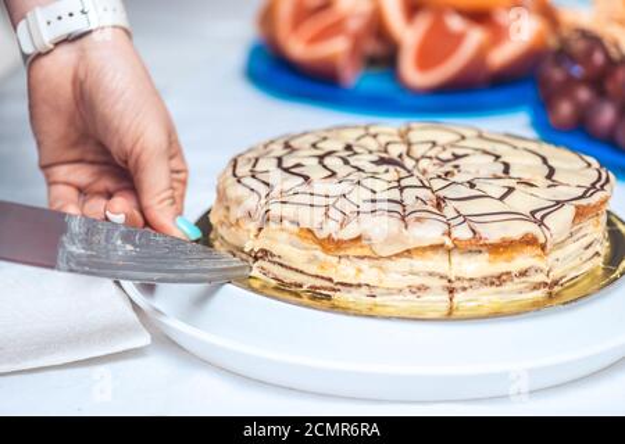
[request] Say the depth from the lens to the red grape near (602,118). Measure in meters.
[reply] 1.178
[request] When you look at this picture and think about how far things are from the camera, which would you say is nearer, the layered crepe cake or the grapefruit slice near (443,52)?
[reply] layered crepe cake
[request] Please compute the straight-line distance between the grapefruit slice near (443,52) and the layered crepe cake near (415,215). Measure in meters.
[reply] 0.495
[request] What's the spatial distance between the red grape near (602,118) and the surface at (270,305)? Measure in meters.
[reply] 0.418
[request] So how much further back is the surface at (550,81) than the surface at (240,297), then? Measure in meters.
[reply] 0.374
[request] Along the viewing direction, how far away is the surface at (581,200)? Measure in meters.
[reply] 0.893
